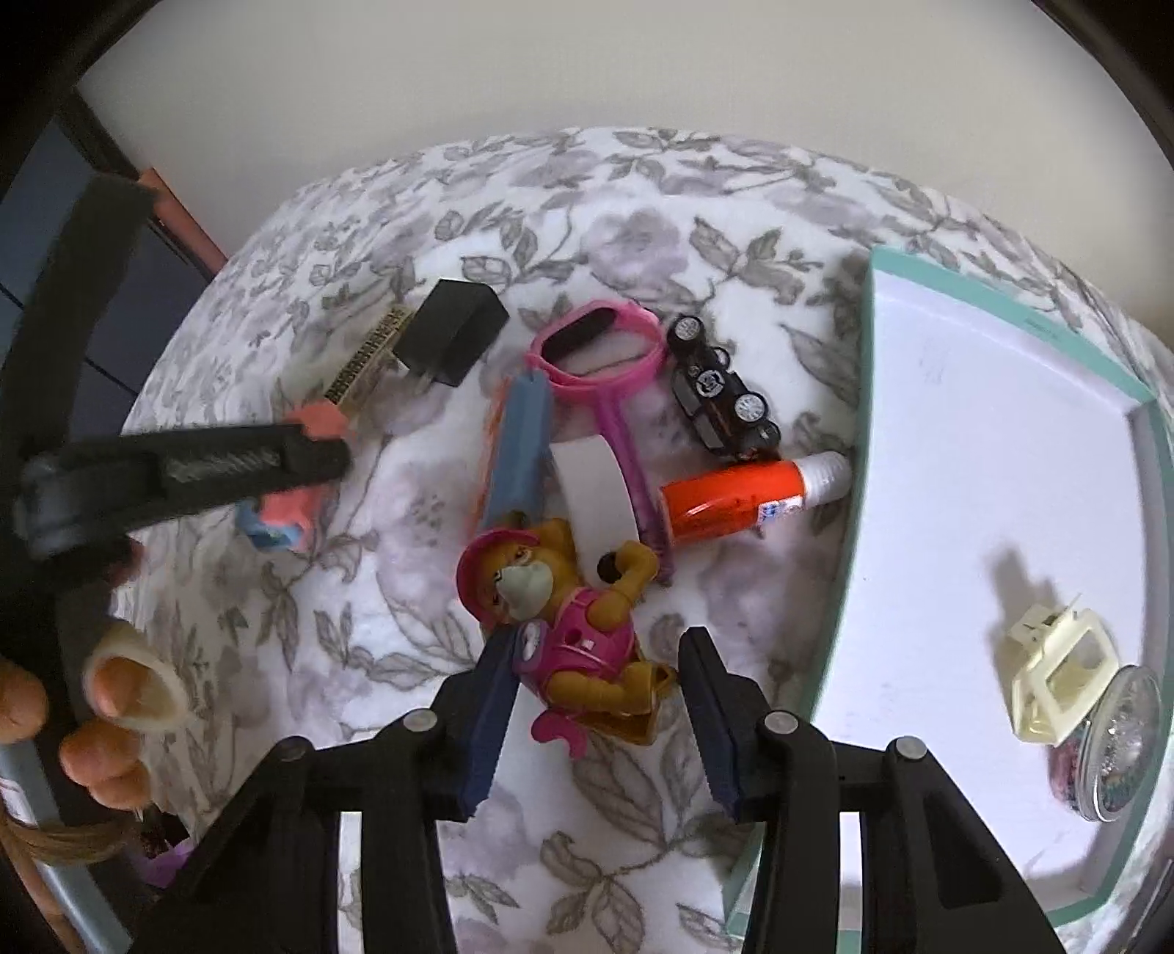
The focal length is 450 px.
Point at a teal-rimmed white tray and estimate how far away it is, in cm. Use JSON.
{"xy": [979, 489], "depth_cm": 14.0}
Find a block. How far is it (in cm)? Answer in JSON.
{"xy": [282, 516], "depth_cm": 13.9}
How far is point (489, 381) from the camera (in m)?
0.213
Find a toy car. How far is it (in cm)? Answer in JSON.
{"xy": [723, 391], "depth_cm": 15.1}
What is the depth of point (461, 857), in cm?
14.1
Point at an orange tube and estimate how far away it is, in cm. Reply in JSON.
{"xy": [726, 500], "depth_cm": 14.5}
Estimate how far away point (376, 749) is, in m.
0.063
